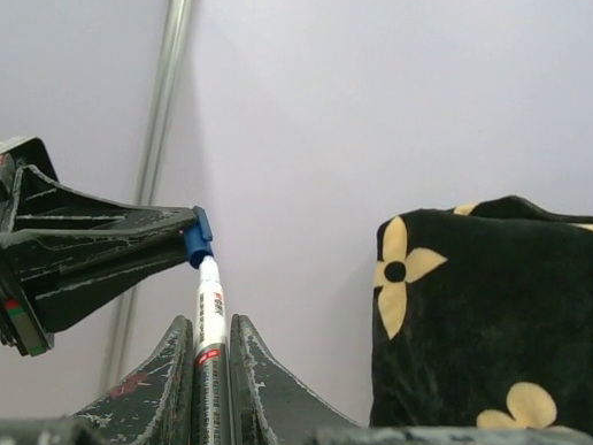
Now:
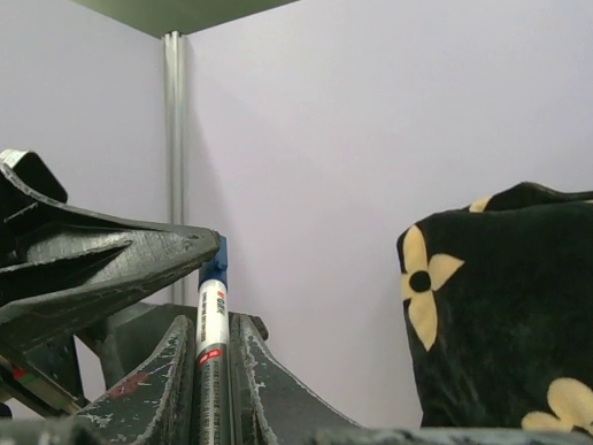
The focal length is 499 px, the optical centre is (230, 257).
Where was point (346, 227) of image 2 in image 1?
[326, 206]
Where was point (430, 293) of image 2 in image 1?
[403, 284]
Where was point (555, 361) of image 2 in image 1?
[520, 366]
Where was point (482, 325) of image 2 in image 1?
[454, 322]
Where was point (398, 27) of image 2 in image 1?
[419, 18]
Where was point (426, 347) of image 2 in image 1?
[390, 336]
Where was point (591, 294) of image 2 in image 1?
[564, 310]
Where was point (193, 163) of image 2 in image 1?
[179, 111]
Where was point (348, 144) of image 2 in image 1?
[345, 125]
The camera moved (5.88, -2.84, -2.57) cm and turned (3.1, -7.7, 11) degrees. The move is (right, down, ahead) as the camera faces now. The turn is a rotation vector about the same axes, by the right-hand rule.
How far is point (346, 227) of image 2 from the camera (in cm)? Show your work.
In image 1: (326, 206)
Lens distortion: small
Corrected for the turn = (326, 206) rotated by (-3.1, 7.7, -11) degrees = (387, 207)
Parallax in x = 387 - 346 = 41 px
Pixels from centre = 387 - 230 = 157 px
Depth = (focal length * move right - pixels from centre * move ahead) / parallax = (499 * 5.88 - 157 * (-2.57)) / 41 = (2934.12 - (-403.49)) / 41 = 3337.61 / 41 = 81.4 cm
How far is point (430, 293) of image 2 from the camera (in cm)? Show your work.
In image 1: (403, 284)
Lens distortion: small
Corrected for the turn = (403, 284) rotated by (-3.1, 7.7, -11) degrees = (487, 271)
Parallax in x = 487 - 430 = 57 px
Pixels from centre = 487 - 230 = 257 px
Depth = (focal length * move right - pixels from centre * move ahead) / parallax = (499 * 5.88 - 257 * (-2.57)) / 57 = (2934.12 - (-660.49)) / 57 = 3594.61 / 57 = 63.1 cm
